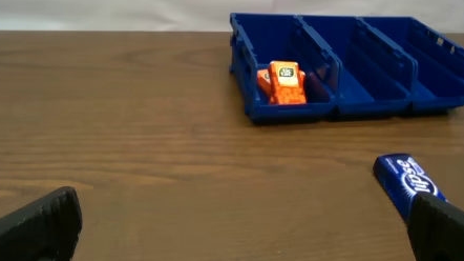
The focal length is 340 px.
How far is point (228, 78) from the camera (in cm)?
49.1
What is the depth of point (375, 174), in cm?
35.1
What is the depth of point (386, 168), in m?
0.332
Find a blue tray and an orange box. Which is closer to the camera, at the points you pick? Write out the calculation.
Blue tray: at (383, 66), depth: about 45.1 cm
Orange box: at (288, 80), depth: about 40.9 cm
Depths: 40.9 < 45.1
Closer to the camera: orange box
